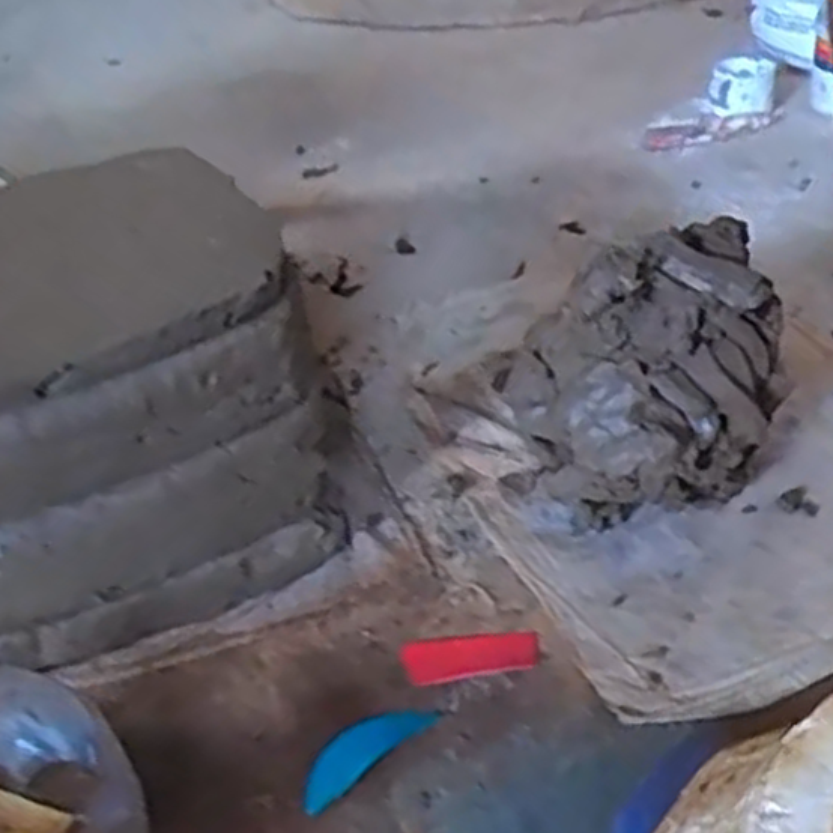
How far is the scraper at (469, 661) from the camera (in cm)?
89.6
